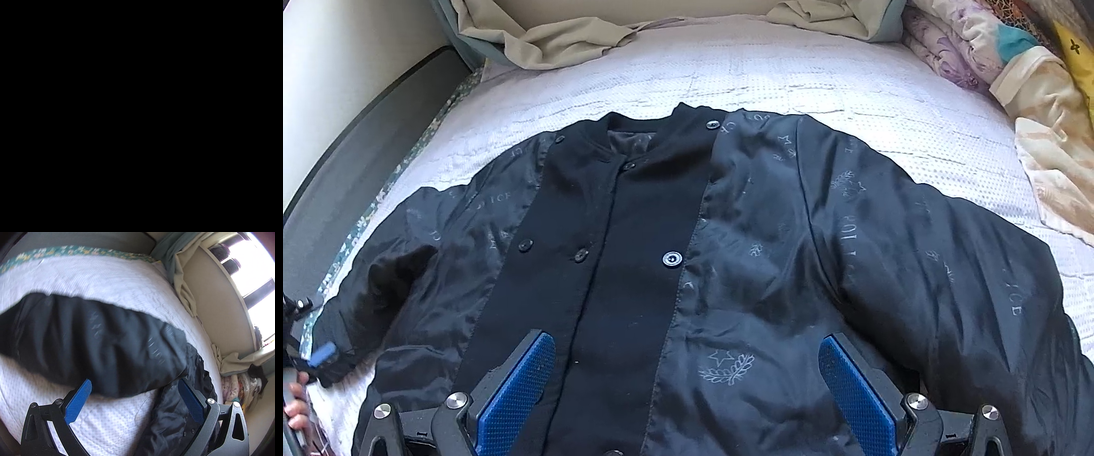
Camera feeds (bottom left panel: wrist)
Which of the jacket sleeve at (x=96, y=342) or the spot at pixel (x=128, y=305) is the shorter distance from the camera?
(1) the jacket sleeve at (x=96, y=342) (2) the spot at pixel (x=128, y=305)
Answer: (1)
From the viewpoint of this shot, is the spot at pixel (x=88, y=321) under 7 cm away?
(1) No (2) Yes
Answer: (1)
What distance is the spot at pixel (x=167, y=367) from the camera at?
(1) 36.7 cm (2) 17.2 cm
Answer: (2)
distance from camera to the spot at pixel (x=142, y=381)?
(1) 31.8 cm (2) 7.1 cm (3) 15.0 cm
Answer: (3)
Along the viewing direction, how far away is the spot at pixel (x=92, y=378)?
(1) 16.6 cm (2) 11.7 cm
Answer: (2)
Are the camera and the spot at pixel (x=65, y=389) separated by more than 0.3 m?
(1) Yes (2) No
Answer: (2)
